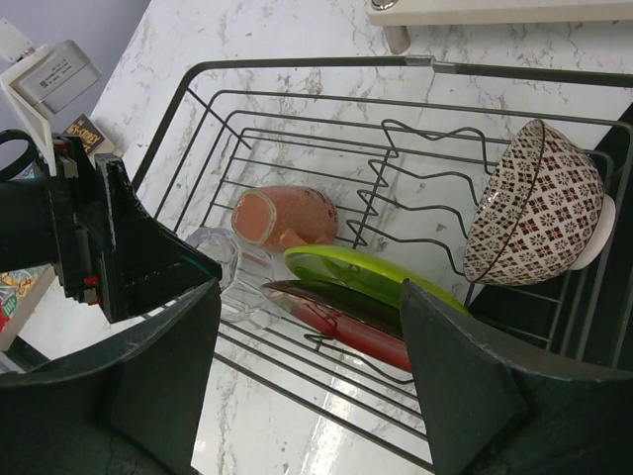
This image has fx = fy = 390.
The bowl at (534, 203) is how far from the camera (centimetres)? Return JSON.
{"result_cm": 20.9}
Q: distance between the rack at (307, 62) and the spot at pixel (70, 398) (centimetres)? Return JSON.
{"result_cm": 33.2}
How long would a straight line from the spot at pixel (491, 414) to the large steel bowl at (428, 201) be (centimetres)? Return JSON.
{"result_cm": null}
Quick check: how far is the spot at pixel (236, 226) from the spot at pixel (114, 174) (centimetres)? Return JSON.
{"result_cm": 12.0}
